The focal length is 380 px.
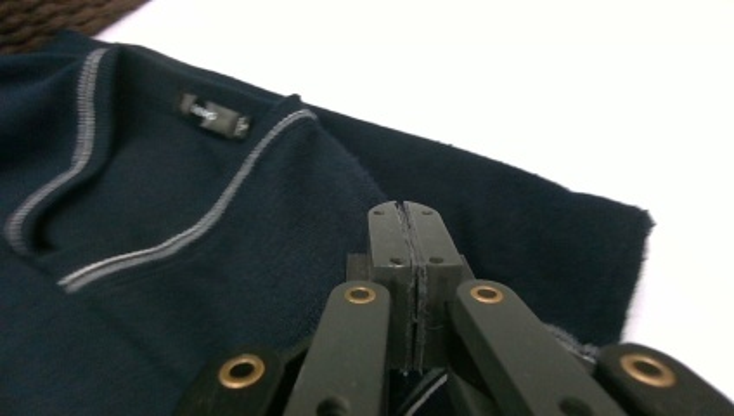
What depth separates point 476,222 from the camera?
0.181 metres

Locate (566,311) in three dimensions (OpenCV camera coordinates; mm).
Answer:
(79, 41, 147)

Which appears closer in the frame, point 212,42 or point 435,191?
point 435,191

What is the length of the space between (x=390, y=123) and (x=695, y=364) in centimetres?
18.6

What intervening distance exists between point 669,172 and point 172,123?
0.294m

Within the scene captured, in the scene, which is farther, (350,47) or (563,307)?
(350,47)

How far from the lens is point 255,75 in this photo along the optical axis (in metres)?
0.301

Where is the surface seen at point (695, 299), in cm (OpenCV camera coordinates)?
(13.5, 3.8, 15.3)

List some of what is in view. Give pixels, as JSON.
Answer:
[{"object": "sweater", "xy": [215, 286]}]

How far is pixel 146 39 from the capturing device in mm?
373

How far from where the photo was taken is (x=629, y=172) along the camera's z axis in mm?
191

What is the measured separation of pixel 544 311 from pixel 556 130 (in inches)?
4.43

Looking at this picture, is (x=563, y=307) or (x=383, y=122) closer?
(x=563, y=307)

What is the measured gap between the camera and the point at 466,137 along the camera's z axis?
0.223m

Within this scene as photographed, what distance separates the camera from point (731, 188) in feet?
0.579

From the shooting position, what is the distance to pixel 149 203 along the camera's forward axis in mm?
224

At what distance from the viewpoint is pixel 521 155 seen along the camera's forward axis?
0.209 m

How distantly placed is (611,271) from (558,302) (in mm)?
23
